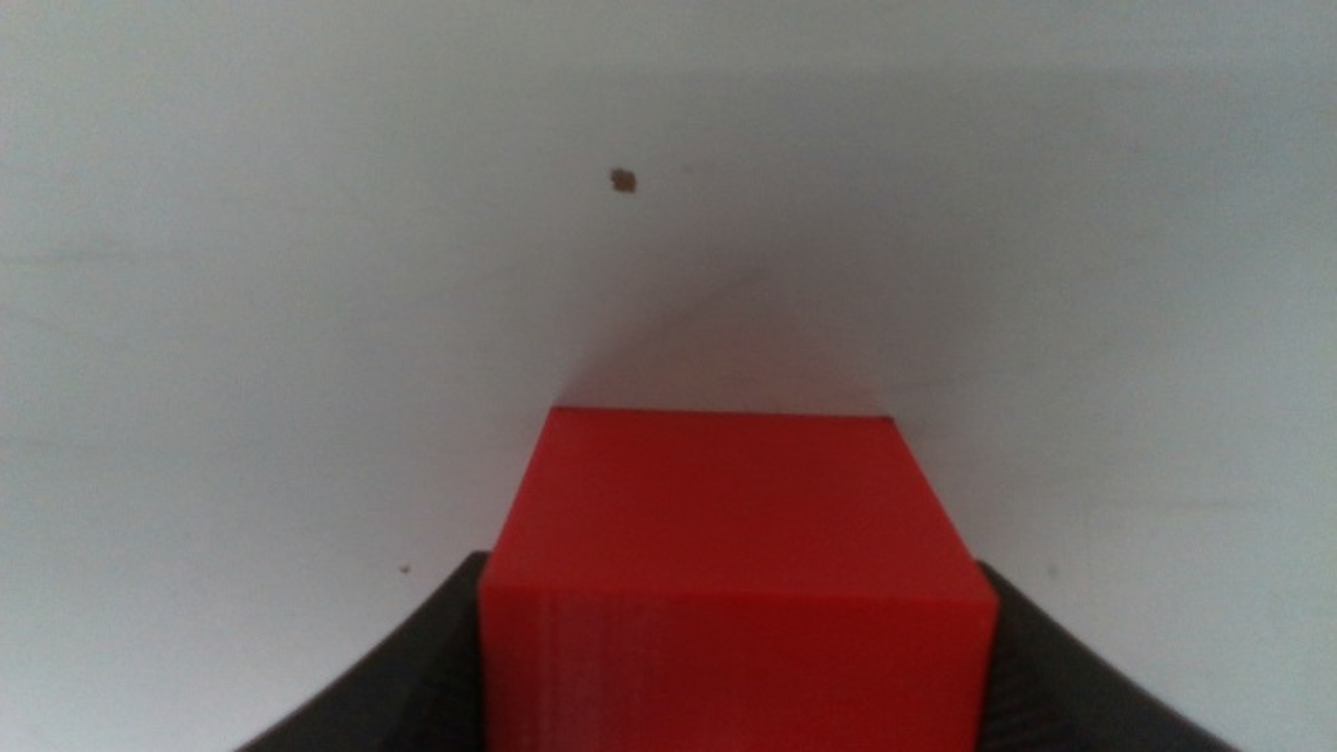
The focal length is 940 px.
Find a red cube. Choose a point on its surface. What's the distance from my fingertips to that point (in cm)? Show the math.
Where the fingertips would meet: at (721, 628), depth ≈ 11.9 cm
Red cube: at (740, 604), depth ≈ 9.2 cm
Forward = object depth - fingertip depth = 9.2 - 11.9 = -2.7 cm
Right of the fingertips ≈ 0.0 cm
Down from the fingertips ≈ -0.9 cm
Straight-line distance = √(forward² + right² + down²) = √((-2.7)² + 0.0² + (-0.9)²) = 2.8 cm
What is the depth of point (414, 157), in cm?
12.5
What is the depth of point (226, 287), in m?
0.131
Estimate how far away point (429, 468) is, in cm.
13.9
